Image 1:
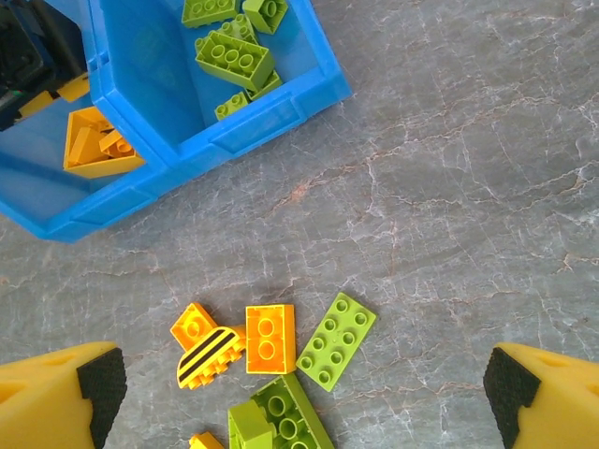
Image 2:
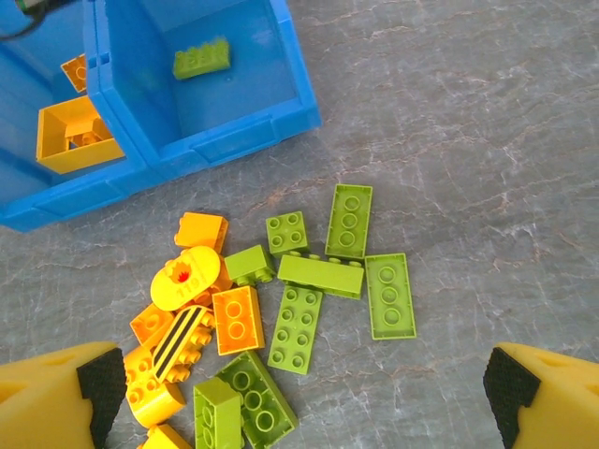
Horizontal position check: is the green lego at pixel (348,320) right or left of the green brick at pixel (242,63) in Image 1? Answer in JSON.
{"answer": "right"}
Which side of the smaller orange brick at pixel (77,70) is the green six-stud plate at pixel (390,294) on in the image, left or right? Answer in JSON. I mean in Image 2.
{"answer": "right"}
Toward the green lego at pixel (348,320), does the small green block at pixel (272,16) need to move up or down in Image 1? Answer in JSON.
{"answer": "down"}
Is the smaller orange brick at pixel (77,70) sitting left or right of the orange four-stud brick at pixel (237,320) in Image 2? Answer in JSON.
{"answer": "left"}
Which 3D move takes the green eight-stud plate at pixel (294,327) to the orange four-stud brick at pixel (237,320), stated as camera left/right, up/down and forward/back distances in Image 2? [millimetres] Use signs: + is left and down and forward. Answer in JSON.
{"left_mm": 46, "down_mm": -5, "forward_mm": 2}
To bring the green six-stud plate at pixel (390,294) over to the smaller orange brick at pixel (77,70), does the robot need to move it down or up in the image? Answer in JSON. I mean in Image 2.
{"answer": "up"}
